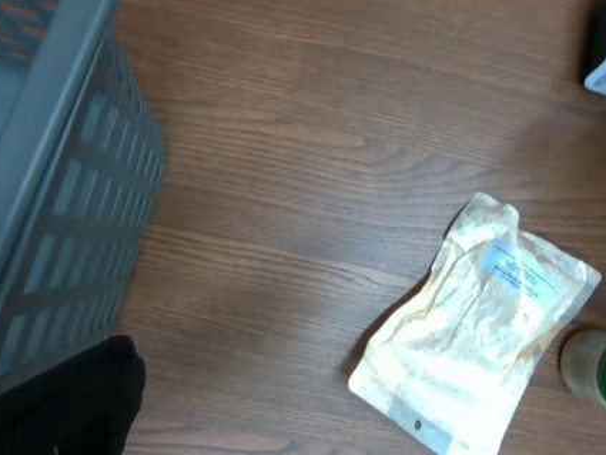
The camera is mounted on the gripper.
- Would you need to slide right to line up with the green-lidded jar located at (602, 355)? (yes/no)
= Yes
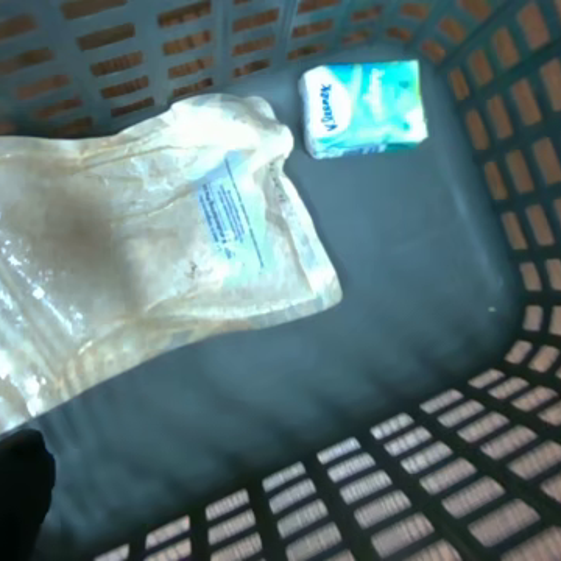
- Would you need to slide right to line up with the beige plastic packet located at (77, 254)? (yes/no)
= No
